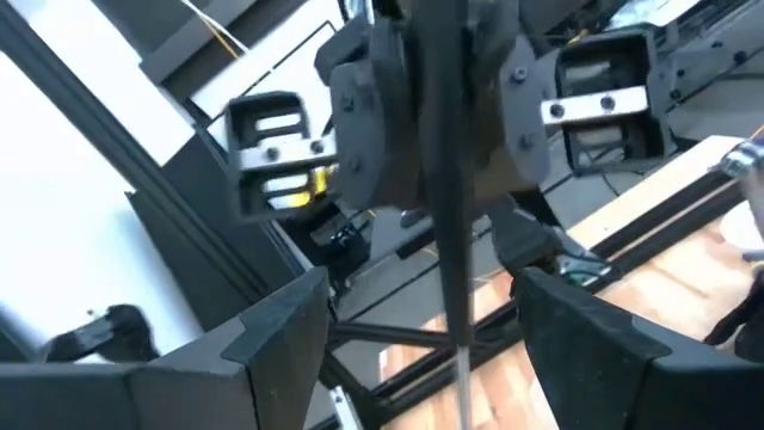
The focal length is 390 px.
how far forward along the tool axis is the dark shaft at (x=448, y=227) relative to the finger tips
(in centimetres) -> 0.7 centimetres.
